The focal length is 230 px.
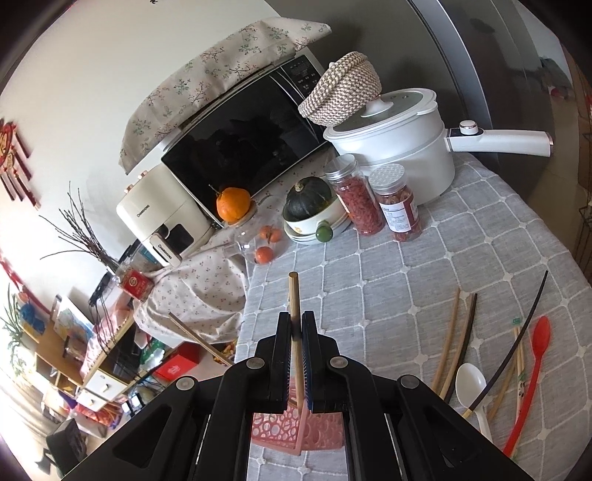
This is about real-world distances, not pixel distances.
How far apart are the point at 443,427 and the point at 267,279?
18.35 inches

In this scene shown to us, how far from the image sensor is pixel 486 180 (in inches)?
11.69

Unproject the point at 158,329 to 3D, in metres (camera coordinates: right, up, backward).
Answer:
(-0.481, -0.239, -0.655)

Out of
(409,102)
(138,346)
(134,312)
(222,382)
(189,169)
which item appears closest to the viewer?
(222,382)

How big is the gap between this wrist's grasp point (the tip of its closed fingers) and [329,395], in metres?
0.06

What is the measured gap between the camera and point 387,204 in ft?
1.00

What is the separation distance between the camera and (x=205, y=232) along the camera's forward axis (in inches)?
25.40

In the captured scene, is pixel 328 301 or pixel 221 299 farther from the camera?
pixel 221 299

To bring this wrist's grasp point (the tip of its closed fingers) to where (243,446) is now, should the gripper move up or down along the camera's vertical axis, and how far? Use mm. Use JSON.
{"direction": "down", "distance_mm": 16}

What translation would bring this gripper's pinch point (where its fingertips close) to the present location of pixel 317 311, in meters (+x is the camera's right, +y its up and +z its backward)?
(0.031, -0.046, -0.236)

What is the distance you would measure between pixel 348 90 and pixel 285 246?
369mm

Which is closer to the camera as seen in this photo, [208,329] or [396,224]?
[396,224]

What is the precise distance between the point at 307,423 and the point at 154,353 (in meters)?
0.85

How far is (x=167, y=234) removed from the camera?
1.891 ft

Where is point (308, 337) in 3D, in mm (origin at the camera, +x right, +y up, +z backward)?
(5, -35, -100)

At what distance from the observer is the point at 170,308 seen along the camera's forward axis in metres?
0.64

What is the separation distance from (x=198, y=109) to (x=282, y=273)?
42.0cm

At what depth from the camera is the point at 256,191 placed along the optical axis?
1.820 feet

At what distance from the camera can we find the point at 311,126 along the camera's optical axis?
0.50 m

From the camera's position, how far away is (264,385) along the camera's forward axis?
0.08m

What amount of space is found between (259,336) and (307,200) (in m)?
0.27

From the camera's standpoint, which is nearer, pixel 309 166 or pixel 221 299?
pixel 309 166

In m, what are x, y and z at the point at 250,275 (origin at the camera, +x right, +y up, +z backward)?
(-0.123, -0.040, -0.585)

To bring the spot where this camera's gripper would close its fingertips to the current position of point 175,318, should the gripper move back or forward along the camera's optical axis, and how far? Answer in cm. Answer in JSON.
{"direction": "forward", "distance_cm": 8.1}

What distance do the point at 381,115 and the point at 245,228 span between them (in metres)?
0.36

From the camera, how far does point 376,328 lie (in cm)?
28.7

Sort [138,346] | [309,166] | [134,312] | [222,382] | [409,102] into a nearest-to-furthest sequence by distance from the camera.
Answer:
[222,382] < [409,102] < [309,166] < [134,312] < [138,346]
